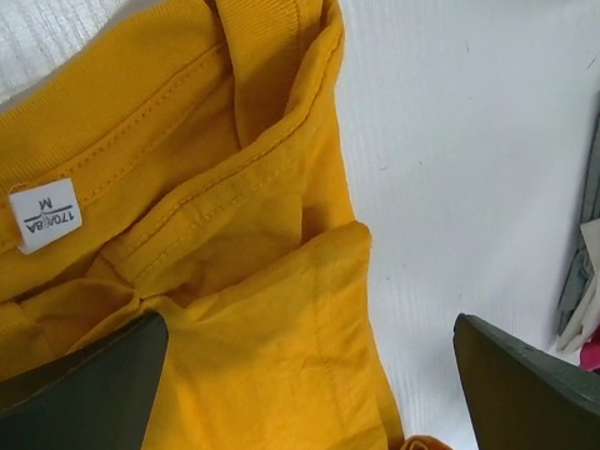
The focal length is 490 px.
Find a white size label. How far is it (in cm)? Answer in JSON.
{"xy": [45, 214], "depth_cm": 11.5}
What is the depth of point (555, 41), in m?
0.254
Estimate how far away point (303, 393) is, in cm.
20.7
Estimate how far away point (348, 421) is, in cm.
23.9
